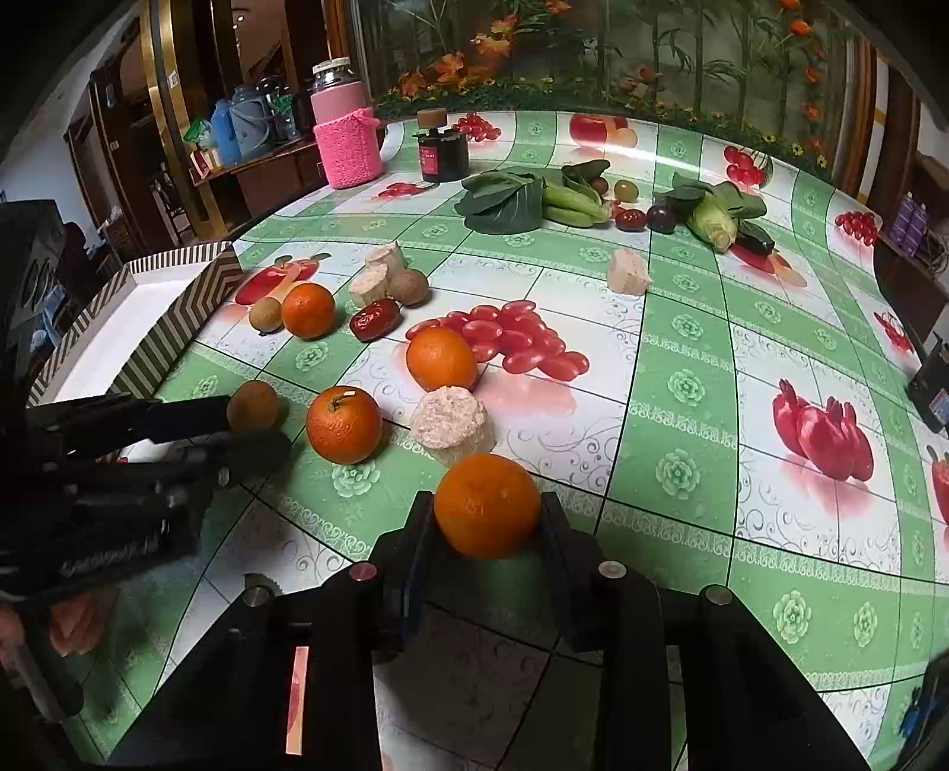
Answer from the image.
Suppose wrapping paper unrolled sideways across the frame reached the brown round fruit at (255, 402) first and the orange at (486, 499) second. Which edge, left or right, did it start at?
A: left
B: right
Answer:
A
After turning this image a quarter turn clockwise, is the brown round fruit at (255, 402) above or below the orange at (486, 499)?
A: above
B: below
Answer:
A
